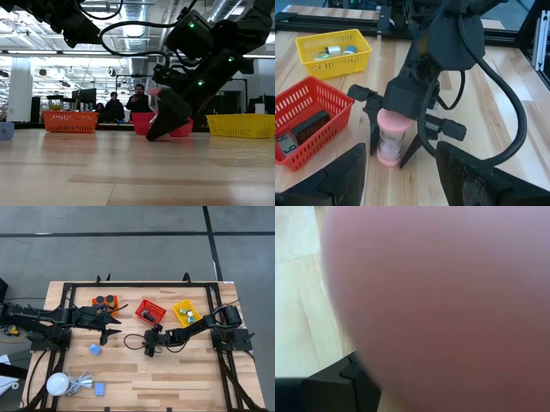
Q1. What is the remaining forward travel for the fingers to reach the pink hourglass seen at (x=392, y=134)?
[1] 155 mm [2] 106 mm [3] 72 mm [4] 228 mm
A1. 1

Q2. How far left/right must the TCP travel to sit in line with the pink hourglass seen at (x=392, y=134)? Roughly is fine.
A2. left by 1 mm

